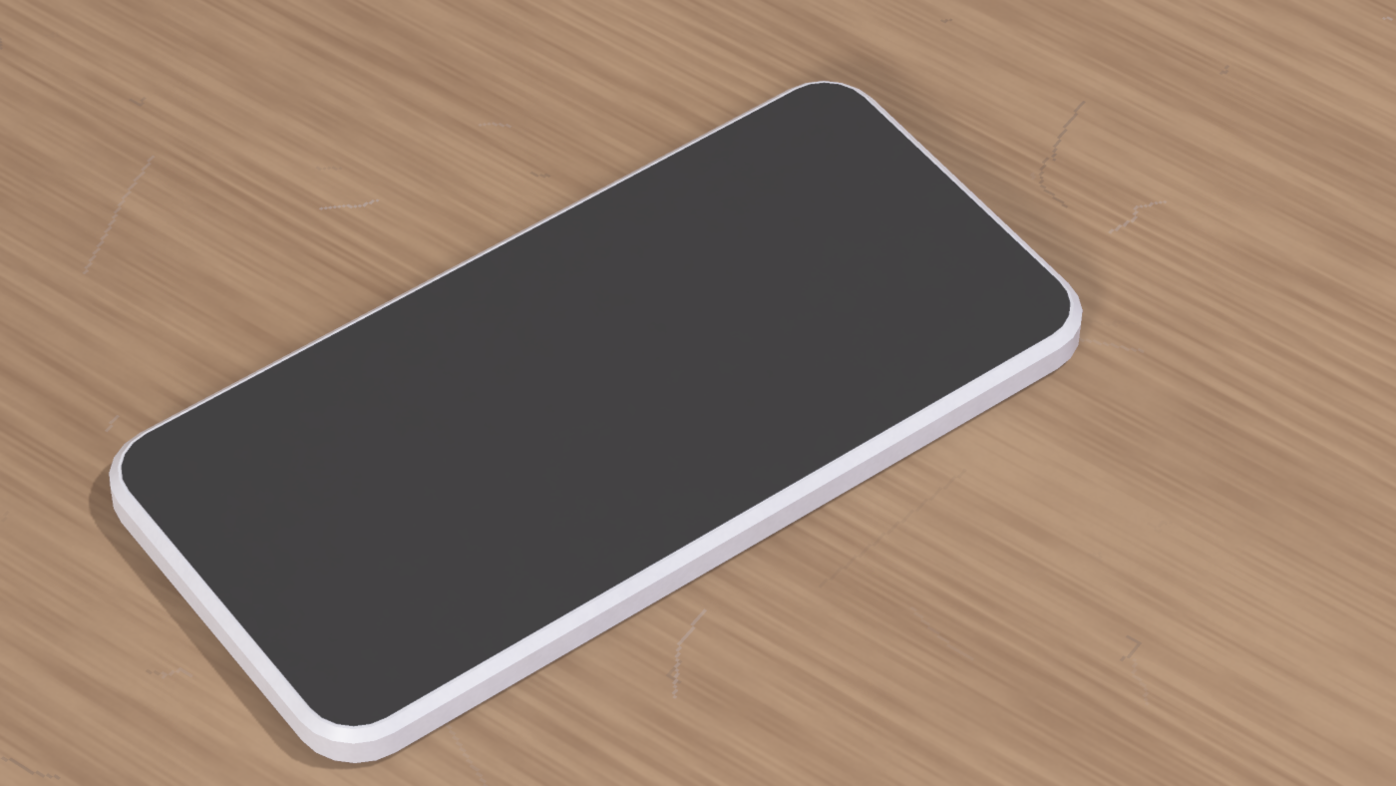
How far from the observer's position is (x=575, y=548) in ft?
2.144

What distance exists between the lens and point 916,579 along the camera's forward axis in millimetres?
661

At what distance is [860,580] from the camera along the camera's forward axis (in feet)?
2.167

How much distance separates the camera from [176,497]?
0.660 metres

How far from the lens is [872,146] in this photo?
27.93 inches

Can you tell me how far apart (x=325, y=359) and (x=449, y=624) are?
2.25 inches

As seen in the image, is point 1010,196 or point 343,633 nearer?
point 343,633

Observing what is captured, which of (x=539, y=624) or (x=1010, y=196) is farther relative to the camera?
(x=1010, y=196)

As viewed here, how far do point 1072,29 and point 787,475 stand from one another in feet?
0.390

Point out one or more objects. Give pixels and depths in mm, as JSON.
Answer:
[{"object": "phone", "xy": [588, 416], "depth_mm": 671}]

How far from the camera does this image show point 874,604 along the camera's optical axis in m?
0.657

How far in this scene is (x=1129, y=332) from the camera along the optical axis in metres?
0.694

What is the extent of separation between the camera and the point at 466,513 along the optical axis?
658 mm

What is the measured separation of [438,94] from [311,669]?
130 millimetres

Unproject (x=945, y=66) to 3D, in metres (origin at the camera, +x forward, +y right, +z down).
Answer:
(0.733, 0.043, -0.056)

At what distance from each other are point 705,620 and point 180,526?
0.270 feet

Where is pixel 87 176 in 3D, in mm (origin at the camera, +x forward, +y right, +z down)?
(715, -103, -36)
